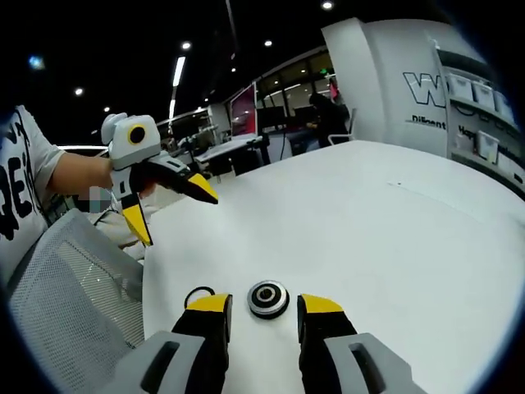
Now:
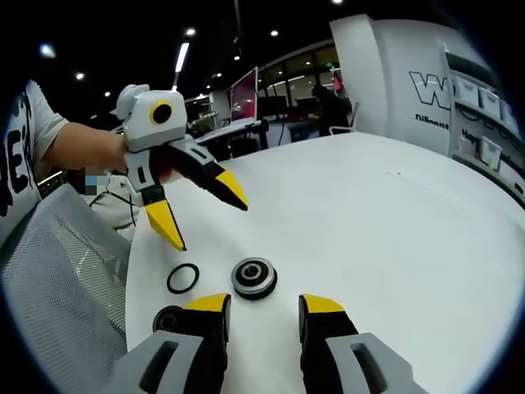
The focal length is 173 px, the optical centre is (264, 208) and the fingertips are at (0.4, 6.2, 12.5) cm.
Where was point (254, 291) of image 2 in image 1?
[268, 312]
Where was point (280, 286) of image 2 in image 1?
[290, 305]
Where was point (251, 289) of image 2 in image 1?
[265, 310]
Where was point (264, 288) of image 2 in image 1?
[277, 309]
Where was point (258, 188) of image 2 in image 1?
[260, 203]
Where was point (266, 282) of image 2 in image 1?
[279, 304]
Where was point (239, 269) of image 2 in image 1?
[255, 292]
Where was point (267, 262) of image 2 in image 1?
[280, 284]
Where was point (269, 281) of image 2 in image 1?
[282, 303]
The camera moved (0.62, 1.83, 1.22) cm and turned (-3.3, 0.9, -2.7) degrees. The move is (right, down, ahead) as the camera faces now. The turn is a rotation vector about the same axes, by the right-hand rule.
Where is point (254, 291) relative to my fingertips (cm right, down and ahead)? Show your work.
In image 1: (268, 312)
Lens distortion: too large to triangulate
Depth by eye ≈ 14.2 cm
Right of the camera ≈ -0.9 cm
Down from the camera ≈ 7.4 cm
From the fingertips = (right, down, depth) - fingertips = (-0.9, 7.4, 14.2) - (0.4, 6.2, 12.5) = (-1.3, 1.2, 1.7) cm
Between the fingers? no
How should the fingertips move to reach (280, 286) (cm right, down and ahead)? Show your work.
In image 1: (290, 305)
Lens distortion: too large to triangulate
Depth by eye ≈ 15.8 cm
Right of the camera ≈ 1.5 cm
Down from the camera ≈ 7.8 cm
From the fingertips = (right, down, depth) - fingertips = (1.5, 7.8, 15.8) - (0.4, 6.2, 12.5) = (1.1, 1.6, 3.3) cm
Between the fingers? no
